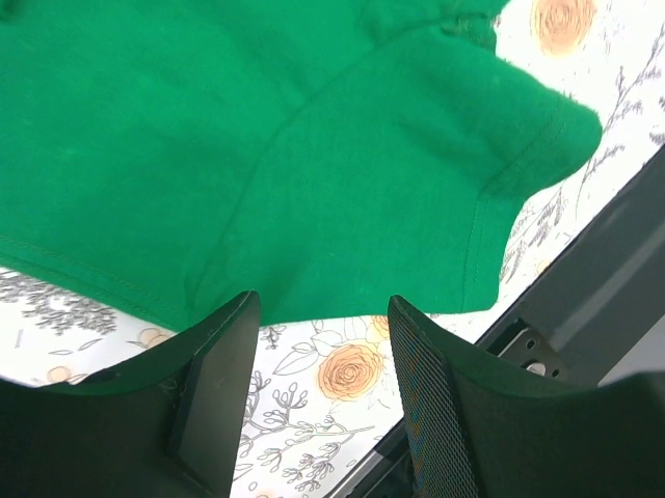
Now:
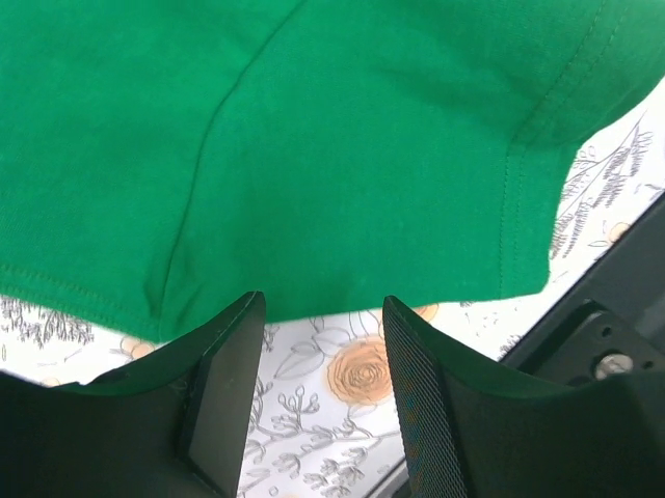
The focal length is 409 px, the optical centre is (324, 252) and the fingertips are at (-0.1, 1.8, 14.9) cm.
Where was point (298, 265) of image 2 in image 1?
[312, 272]
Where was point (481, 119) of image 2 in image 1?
[464, 171]
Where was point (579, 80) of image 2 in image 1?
[538, 154]
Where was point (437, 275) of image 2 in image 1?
[417, 289]
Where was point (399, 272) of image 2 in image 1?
[389, 285]
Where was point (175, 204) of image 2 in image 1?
[223, 211]
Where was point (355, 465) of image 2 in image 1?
[328, 459]
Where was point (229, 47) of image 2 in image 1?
[290, 88]
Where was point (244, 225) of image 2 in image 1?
[276, 234]
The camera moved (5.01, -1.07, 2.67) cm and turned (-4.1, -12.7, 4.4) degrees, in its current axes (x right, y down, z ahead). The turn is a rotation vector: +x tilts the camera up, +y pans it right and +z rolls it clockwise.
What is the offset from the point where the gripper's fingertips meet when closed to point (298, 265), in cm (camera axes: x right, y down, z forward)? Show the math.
In image 1: (312, 272)
Lens distortion: small
Corrected for the turn = (312, 272) rotated by (4.1, 12.7, -4.4) degrees = (404, 240)
Parallax in x = 404 - 298 = 106 px
Pixels from centre = 404 - 324 = 80 px
Depth = (focal length * move right - pixels from centre * move ahead) / parallax = (409 * 5.01 - 80 * 2.67) / 106 = (2049.09 - 213.6) / 106 = 1835.49 / 106 = 17.3 cm
Right of the camera = (x - centre x) * depth / focal length = (298 - 324) * 17.3 / 409 = -1.1 cm
Down from the camera = (y - centre y) * depth / focal length = (265 - 252) * 17.3 / 409 = 0.5 cm
Offset = (right, down, depth) - fingertips = (-1.1, 0.5, 17.3) - (-0.1, 1.8, 14.9) = (-1.0, -1.3, 2.4) cm
Between the fingers? no
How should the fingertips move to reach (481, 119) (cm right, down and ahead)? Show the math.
In image 1: (464, 171)
Lens distortion: small
Corrected for the turn = (464, 171) rotated by (4.1, 12.7, -4.4) degrees = (570, 113)
Parallax in x = 570 - 481 = 89 px
Pixels from centre = 570 - 324 = 246 px
Depth = (focal length * move right - pixels from centre * move ahead) / parallax = (409 * 5.01 - 246 * 2.67) / 89 = (2049.09 - 656.82) / 89 = 1392.27 / 89 = 15.6 cm
Right of the camera = (x - centre x) * depth / focal length = (481 - 324) * 15.6 / 409 = 6.0 cm
Down from the camera = (y - centre y) * depth / focal length = (119 - 252) * 15.6 / 409 = -5.1 cm
Offset = (right, down, depth) - fingertips = (6.0, -5.1, 15.6) - (-0.1, 1.8, 14.9) = (6.1, -6.9, 0.7) cm
Between the fingers? no
